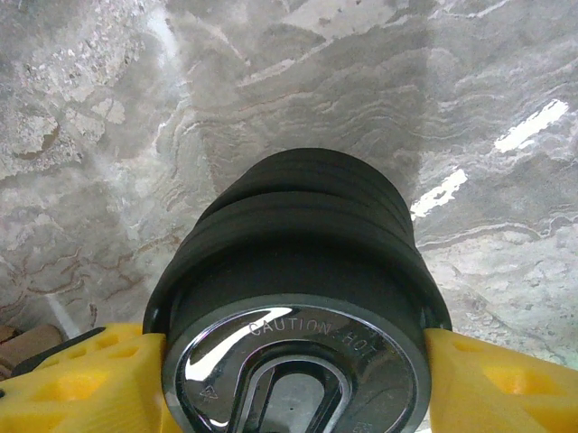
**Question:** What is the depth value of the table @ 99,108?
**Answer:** Approx. 16.2 centimeters.

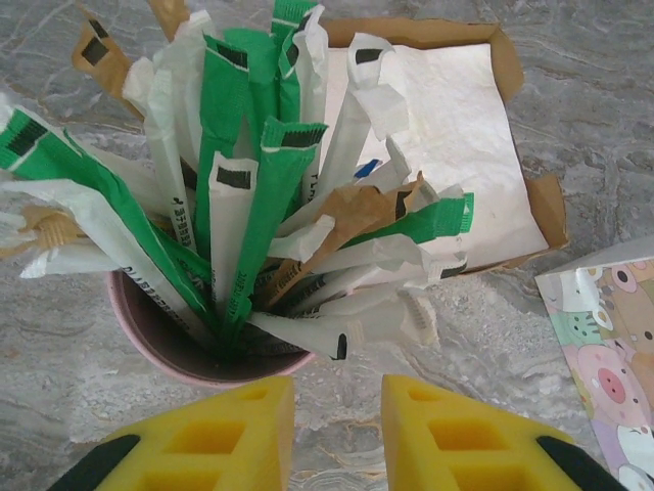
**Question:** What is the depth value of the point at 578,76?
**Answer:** Approx. 43.1 centimeters.

